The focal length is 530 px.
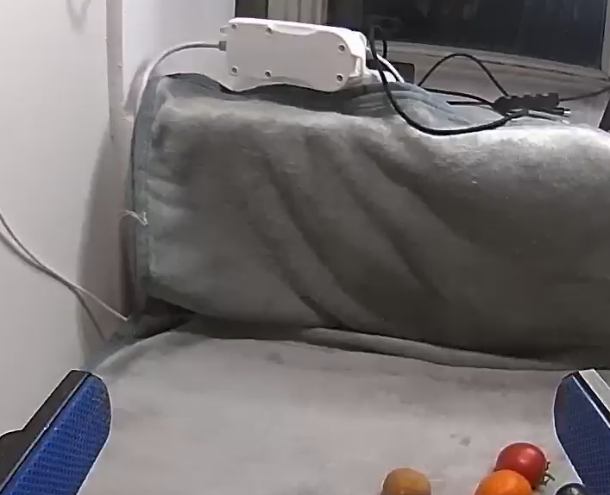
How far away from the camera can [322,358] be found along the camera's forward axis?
444mm

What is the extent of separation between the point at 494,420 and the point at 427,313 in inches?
4.25

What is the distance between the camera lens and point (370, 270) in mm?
426

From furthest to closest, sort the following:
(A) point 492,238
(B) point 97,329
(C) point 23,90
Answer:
(B) point 97,329 > (A) point 492,238 > (C) point 23,90

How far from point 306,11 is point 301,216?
2.592 ft

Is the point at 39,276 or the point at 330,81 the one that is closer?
the point at 39,276

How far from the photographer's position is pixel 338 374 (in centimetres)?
42.5

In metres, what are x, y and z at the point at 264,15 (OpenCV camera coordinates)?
(-0.089, -0.483, 1.037)

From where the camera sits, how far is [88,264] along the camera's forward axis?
42.1 cm

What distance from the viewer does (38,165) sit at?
339 mm

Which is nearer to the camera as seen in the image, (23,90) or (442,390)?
(23,90)

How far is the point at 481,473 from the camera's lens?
0.329m

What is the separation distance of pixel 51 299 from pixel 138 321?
0.319 ft

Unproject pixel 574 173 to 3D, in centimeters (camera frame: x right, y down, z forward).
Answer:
(20.3, -5.4, 36.2)

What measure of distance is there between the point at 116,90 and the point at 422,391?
1.168 ft

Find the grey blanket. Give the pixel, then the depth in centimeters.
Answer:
(215, 476), 32.6 centimeters

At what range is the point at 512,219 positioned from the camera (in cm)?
37.8

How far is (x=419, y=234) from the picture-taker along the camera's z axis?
40.0 cm

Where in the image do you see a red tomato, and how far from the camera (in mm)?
[521,460], 308 mm
